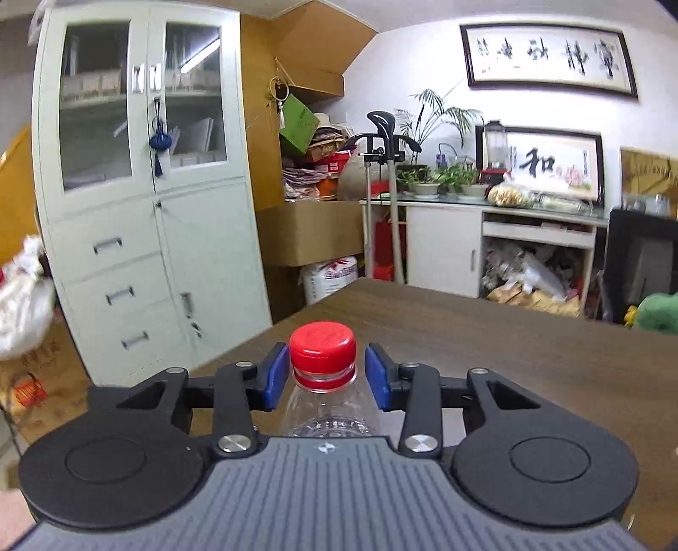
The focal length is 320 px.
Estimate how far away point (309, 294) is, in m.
1.719
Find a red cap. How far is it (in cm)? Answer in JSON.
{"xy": [321, 347], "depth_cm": 12.7}
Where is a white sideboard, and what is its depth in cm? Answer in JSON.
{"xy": [156, 261], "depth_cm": 94.2}
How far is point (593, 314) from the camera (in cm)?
112.0
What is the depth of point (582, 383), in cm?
28.1
